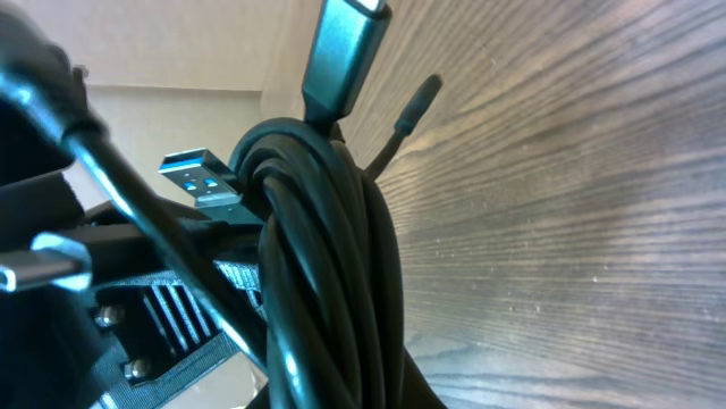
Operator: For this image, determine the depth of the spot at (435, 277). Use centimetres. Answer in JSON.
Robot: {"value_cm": 30.3}
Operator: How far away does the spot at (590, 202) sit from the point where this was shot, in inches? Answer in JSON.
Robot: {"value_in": 6.9}
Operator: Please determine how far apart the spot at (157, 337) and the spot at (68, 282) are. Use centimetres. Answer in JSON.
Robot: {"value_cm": 3.4}
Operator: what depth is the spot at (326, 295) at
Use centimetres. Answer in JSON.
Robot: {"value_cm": 6.9}
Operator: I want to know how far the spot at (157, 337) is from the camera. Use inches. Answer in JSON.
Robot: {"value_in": 4.8}
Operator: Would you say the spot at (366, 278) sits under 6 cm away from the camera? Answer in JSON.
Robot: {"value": false}
